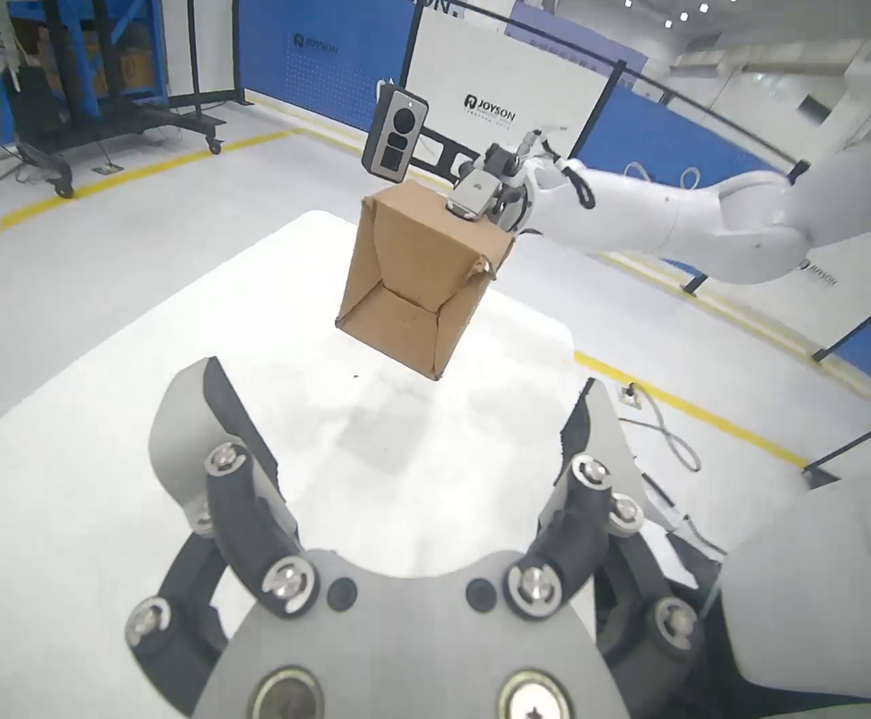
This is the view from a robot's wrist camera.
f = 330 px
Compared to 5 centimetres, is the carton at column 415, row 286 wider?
yes
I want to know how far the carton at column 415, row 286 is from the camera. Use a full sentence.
The distance from the camera to the carton at column 415, row 286 is 18.4 centimetres.
